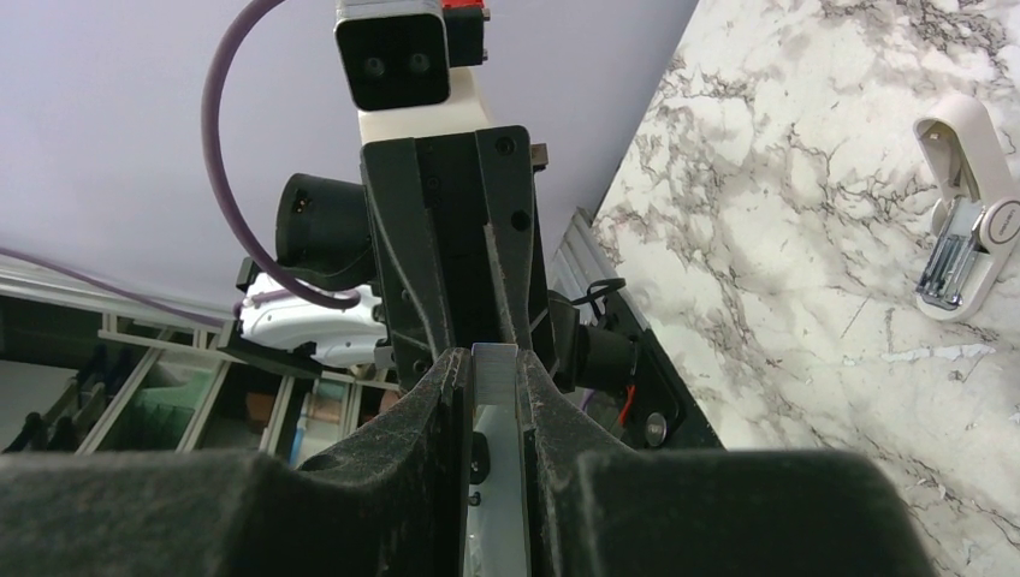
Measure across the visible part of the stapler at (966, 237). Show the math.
Actual size ≈ 10.7 cm
Endpoints: (965, 95), (968, 316)
Size in pixels = √((968 - 965)² + (316 - 95)²) = 221 px
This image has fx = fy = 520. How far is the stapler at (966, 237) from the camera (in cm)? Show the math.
Depth = focal length · actual size / size in pixels = 520 · 10.7 / 221 = 25.2 cm
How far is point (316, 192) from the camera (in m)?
0.287
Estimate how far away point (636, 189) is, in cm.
61.3
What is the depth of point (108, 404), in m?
2.843
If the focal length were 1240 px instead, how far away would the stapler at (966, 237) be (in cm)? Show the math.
Depth = focal length · actual size / size in pixels = 1240 · 10.7 / 221 = 60.0 cm
